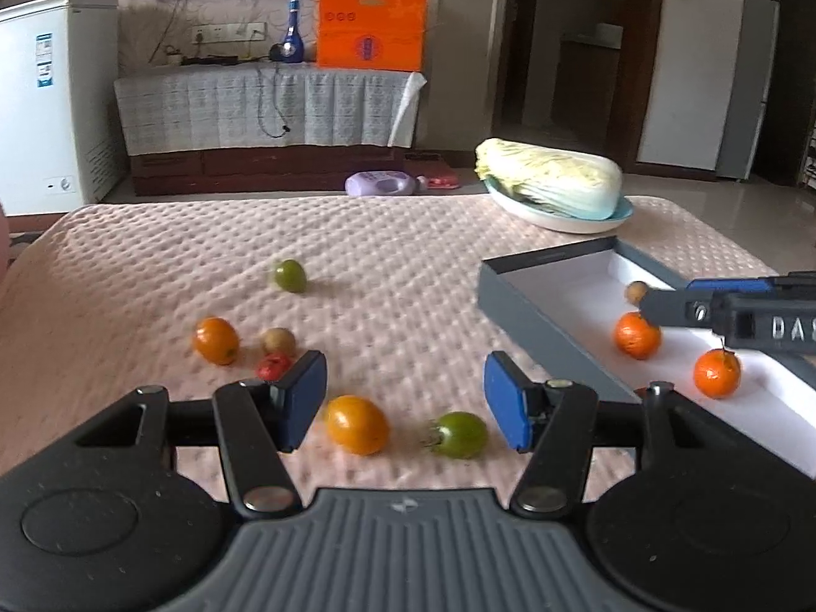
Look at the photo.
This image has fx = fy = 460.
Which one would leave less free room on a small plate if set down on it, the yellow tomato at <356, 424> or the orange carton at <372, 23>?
the orange carton
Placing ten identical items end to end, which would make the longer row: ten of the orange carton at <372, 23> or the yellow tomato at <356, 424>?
the orange carton
